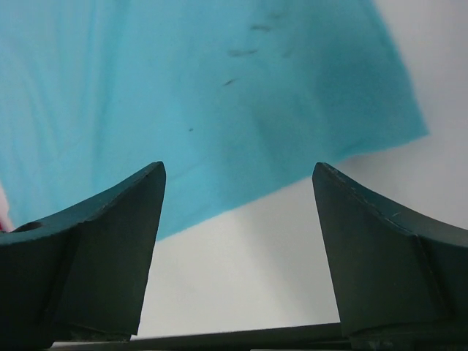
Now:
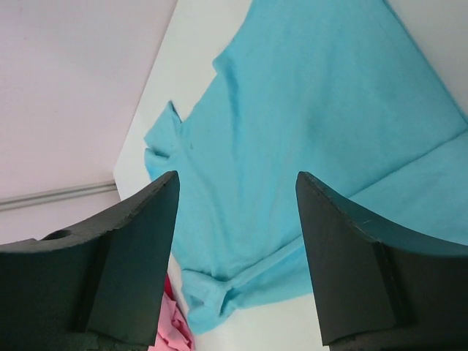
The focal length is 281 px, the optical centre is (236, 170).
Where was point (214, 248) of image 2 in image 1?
[54, 145]
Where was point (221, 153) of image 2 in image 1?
[61, 16]
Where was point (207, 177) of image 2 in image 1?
[45, 52]
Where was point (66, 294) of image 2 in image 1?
on the gripper
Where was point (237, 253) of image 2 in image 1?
[80, 145]
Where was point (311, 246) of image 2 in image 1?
on the gripper
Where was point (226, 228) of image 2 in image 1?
[67, 116]
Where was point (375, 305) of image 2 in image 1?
on the gripper
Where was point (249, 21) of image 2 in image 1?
out of view
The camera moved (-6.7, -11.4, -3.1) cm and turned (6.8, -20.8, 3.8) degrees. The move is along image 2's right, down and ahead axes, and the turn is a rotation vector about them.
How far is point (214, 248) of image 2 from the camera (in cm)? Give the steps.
In image 1: (54, 145)
Lens distortion: small
With the camera's turn undone = (54, 145) rotated by (-6.8, 20.8, -3.8) degrees = (176, 187)
Disparity in y = 187 - 248 = -61 px
Pixels from centre = 187 - 170 = 17 px
Depth = (focal length * move down - pixels from centre * move ahead) / disparity = (281 * (-11.4) - 17 * (-3.1)) / (-61) = (-3203.4 - (-52.7)) / (-61) = -3150.7 / (-61) = 51.7 cm
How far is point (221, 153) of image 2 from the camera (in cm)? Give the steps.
In image 1: (61, 16)
Lens distortion: small
With the camera's turn undone = (61, 16) rotated by (-6.8, 20.8, -3.8) degrees = (179, 81)
Disparity in y = 81 - 153 = -72 px
Pixels from centre = 81 - 170 = -89 px
Depth = (focal length * move down - pixels from centre * move ahead) / disparity = (281 * (-11.4) - (-89) * (-3.1)) / (-72) = (-3203.4 - 275.9) / (-72) = -3479.3 / (-72) = 48.3 cm
